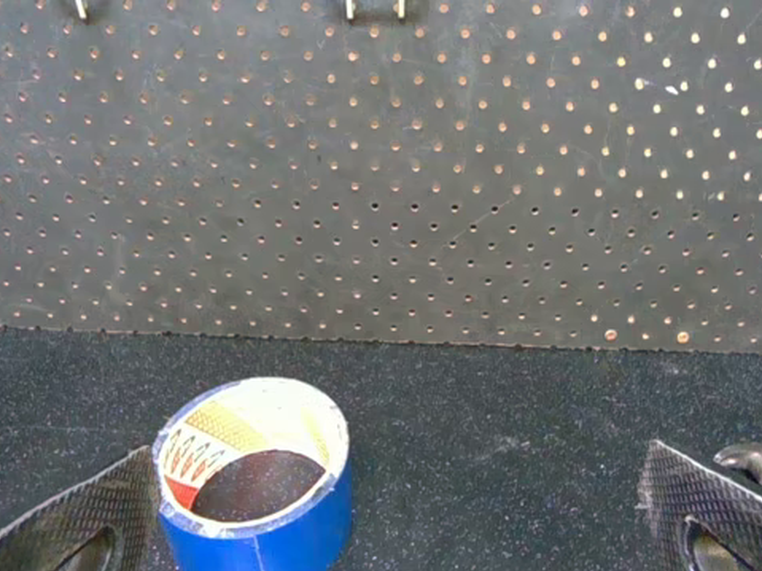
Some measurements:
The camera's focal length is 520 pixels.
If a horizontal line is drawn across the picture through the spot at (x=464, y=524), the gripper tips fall above it.
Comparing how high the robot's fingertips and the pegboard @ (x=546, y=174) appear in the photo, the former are lower.
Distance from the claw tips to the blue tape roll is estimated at 0.139 meters.
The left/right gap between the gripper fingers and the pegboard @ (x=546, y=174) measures 0.086 meters right.
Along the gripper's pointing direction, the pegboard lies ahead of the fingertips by 0.245 meters.
